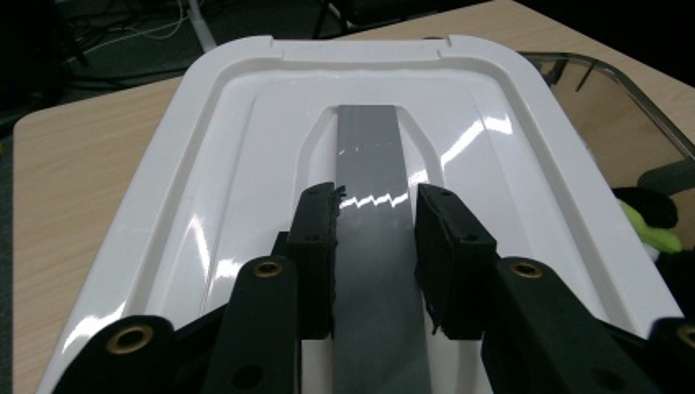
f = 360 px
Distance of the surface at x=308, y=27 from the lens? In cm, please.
Its depth is about 189.8 cm.
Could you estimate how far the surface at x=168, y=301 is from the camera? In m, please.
About 0.124 m from the camera.
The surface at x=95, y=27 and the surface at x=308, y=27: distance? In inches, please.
It comes to 42.6 in.
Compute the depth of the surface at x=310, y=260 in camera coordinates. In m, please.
About 0.075 m.
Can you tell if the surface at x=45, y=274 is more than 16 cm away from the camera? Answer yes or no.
yes
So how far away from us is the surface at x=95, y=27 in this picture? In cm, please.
The depth is 180.0 cm.
